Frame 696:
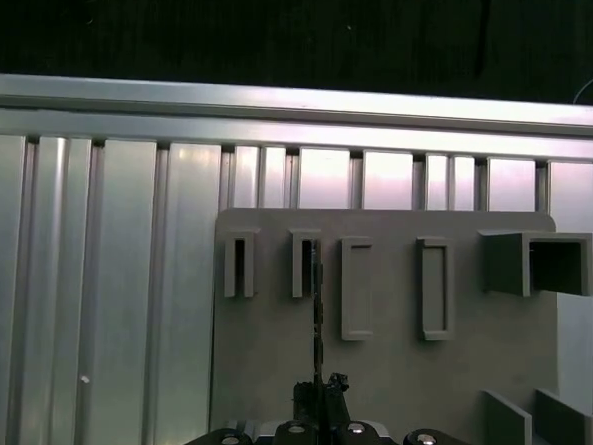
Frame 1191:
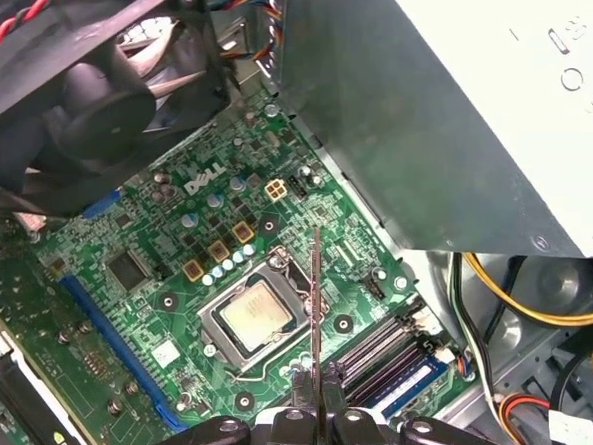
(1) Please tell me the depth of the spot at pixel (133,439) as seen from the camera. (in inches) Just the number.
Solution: 7.1
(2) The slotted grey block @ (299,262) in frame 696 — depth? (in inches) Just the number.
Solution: 8.4
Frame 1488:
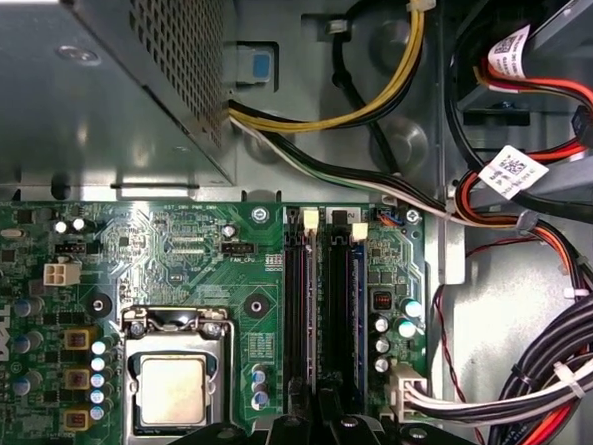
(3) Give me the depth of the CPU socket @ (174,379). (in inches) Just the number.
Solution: 7.0
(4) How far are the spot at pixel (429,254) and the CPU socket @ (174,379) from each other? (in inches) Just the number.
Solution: 5.4
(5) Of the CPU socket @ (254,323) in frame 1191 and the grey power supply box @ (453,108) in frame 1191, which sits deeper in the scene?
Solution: CPU socket
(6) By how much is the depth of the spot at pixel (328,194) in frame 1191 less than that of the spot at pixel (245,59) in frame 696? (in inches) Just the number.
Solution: 32.5
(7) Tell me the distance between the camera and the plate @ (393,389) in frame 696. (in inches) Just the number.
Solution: 9.1
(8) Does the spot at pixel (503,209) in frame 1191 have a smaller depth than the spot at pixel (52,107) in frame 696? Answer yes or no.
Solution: Yes.
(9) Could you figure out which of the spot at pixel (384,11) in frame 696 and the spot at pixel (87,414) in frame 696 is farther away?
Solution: spot at pixel (384,11) in frame 696
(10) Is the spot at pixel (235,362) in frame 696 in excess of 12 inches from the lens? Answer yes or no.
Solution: No.
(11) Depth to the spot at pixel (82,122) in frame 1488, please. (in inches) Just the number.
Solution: 3.8
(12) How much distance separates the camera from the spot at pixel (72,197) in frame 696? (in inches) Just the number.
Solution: 9.3
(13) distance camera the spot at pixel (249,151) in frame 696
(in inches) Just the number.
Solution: 9.6
